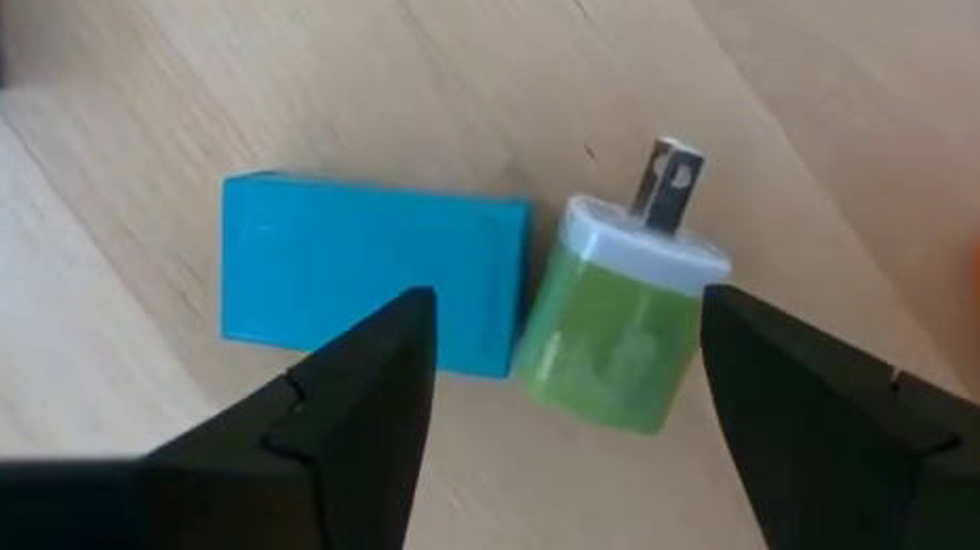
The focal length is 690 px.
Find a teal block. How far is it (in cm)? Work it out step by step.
Location: (331, 245)
Edge pixels: (221, 258), (521, 289)
Size in the image = sqrt((521 - 221)**2 + (289 - 258)**2) = 302 px
True size ~ 6.2 cm
Depth = focal length * true size / size in the image = 690 * 6.2 / 302 = 14.2 cm
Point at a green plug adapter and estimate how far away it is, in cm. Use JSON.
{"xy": [608, 344], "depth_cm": 11.7}
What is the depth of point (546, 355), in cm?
12.0
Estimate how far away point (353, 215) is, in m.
0.134
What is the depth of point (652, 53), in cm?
13.7
